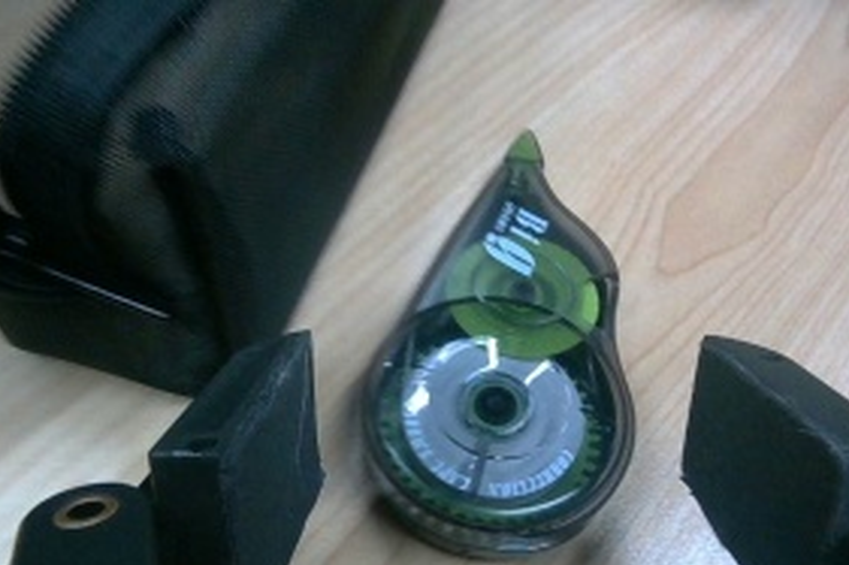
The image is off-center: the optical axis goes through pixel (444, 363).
How many inches is the teardrop-shaped correction tape dispenser from the camera along each axis? The axes are x right, y up, z backward; give signed x, y, z.
0.4, -0.4, -4.6

